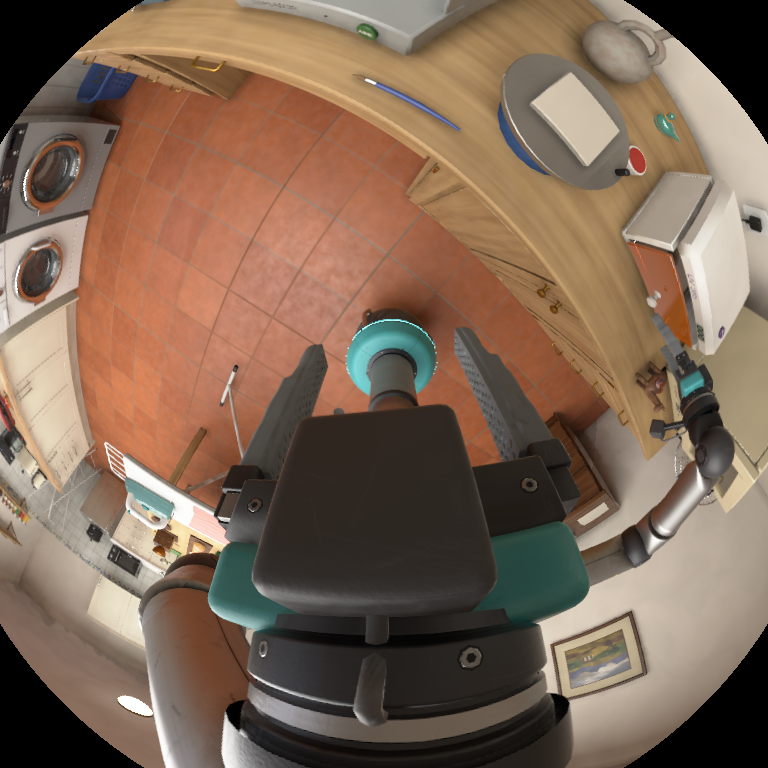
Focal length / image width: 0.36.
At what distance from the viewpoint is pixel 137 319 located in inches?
50.17

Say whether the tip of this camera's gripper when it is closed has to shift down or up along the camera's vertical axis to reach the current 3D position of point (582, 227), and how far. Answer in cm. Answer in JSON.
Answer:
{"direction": "up", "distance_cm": 24.5}

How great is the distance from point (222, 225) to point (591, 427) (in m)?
2.85

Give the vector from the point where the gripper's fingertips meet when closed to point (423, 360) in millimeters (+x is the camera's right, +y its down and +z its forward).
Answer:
(146, -66, 857)

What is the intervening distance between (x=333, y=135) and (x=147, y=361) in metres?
1.87

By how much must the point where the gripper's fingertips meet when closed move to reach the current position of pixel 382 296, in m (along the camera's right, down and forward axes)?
(-0.011, -0.402, 1.111)

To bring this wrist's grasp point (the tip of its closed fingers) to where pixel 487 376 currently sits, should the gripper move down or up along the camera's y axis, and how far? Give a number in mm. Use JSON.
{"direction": "down", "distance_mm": 19}

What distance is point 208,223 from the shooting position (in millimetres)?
1019

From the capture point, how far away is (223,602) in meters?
0.04

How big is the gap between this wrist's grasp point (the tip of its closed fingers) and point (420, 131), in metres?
0.35

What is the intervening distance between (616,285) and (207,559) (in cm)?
73.4

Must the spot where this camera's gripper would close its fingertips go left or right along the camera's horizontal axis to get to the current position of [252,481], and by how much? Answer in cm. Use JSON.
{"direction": "left", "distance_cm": 4.0}

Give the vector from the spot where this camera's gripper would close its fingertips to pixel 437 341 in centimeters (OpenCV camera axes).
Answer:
(27.9, -20.2, 124.3)

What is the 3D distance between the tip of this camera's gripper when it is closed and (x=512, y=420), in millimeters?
96

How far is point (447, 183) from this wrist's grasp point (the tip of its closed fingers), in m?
0.48

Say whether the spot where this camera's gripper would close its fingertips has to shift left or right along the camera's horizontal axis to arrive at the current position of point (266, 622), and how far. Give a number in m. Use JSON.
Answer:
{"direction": "left", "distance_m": 0.026}

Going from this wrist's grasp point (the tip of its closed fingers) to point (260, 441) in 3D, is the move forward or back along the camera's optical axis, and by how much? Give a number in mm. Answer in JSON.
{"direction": "back", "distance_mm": 73}

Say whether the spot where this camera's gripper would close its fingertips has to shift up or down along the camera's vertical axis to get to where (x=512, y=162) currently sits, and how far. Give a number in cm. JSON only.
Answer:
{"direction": "up", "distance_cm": 31.0}

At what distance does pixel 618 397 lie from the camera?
2.223 feet

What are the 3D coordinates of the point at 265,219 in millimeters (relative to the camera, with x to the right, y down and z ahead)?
(-561, -778, 1045)
